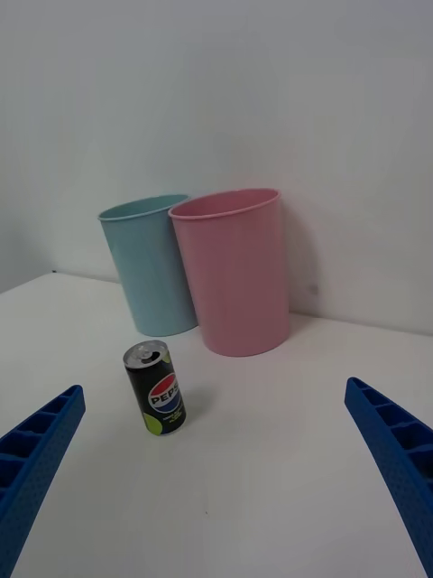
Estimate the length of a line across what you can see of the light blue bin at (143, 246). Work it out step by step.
True size ≈ 26.0 cm
Edge pixels: (142, 200), (153, 335)
Size in pixels = √((153 - 142)² + (335 - 200)²) = 135 px
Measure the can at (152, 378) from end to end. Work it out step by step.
True size ≈ 11.3 cm
Edge pixels: (142, 342), (168, 433)
Size in pixels = √((168 - 142)² + (433 - 342)²) = 95 px
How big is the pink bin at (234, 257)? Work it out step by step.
True size ≈ 25.9 cm
Edge pixels: (223, 192), (238, 355)
Size in pixels = √((238 - 223)² + (355 - 192)²) = 164 px
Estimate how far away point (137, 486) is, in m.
0.366
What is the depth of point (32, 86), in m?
0.796
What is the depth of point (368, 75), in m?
0.417
